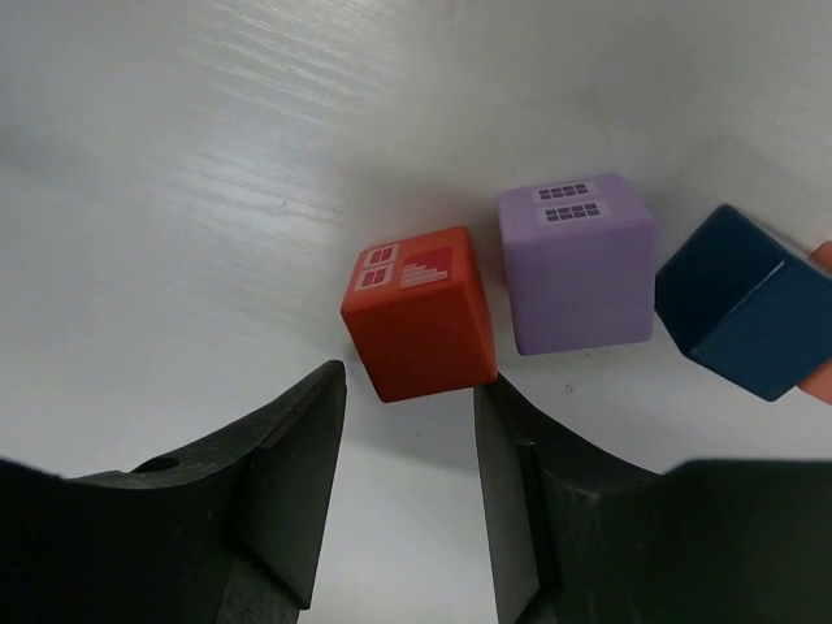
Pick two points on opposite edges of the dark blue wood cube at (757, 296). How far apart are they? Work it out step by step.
True size ~ 3.0 cm
Edges: (707, 367), (792, 249)
Size in pixels = sqrt((792 - 707)**2 + (367 - 249)**2) = 145 px
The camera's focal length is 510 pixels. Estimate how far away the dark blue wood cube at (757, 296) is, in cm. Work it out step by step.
Depth = focal length * true size / size in pixels = 510 * 3.0 / 145 = 10.6 cm
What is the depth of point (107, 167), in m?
0.128
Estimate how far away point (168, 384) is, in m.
0.166
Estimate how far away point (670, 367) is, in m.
0.153
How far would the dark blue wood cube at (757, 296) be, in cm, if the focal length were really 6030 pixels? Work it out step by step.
Depth = focal length * true size / size in pixels = 6030 * 3.0 / 145 = 124.8 cm
